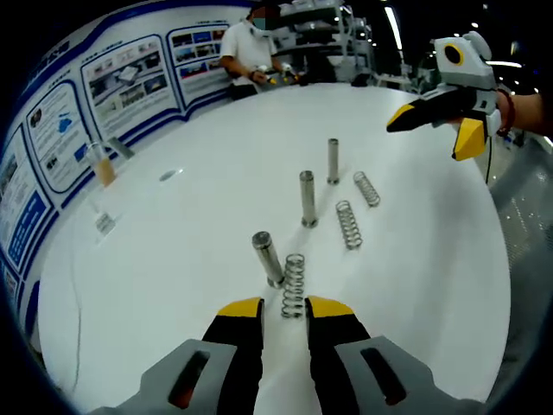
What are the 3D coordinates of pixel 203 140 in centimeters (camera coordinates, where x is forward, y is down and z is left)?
(46.9, -20.7, 22.5)

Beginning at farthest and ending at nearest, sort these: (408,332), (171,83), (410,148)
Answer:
(171,83), (410,148), (408,332)

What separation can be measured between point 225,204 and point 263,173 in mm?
77

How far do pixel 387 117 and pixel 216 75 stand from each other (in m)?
2.306

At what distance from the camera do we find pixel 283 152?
313 mm

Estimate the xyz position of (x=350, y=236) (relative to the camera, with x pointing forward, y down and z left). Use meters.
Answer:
(0.161, 0.023, -0.064)

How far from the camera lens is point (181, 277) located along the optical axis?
15.8cm

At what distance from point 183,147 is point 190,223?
0.373m

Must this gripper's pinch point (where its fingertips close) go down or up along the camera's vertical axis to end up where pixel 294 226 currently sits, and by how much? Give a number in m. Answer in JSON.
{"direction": "up", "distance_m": 0.044}

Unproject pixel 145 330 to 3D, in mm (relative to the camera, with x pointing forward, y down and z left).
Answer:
(113, 116, 133)

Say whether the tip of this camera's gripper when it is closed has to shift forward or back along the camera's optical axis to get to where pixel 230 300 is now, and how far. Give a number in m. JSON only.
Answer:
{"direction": "forward", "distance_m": 0.022}

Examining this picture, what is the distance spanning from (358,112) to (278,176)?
1.346 feet

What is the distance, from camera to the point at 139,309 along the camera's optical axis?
13.0 cm

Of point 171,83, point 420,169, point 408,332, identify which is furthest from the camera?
point 171,83

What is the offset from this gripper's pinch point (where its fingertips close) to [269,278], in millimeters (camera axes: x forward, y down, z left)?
(29, -3, 13)

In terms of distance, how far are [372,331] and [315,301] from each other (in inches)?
2.31

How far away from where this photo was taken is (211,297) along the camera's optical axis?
0.140 m

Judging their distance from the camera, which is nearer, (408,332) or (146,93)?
(408,332)

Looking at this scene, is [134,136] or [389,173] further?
[134,136]

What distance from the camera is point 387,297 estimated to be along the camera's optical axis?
115 mm

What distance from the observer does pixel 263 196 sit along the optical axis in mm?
229

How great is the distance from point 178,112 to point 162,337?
89.27 inches

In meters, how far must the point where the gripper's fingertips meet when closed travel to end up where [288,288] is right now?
0.024

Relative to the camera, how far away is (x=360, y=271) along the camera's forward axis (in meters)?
0.138

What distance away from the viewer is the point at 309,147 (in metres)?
0.315

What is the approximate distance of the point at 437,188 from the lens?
18.9 cm

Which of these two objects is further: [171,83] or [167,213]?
[171,83]
